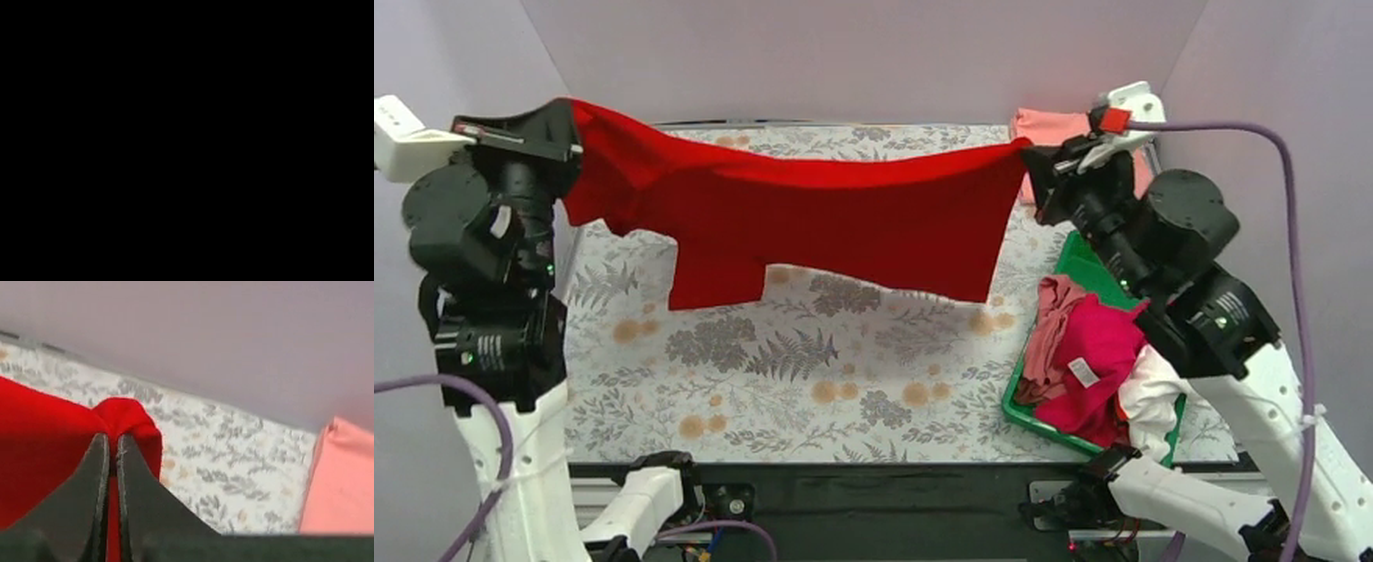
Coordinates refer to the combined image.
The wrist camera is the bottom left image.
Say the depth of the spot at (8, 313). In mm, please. 892
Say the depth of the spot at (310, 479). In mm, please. 728
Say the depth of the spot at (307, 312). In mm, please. 694
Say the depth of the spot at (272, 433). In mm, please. 802
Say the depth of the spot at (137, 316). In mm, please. 795
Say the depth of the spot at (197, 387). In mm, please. 852
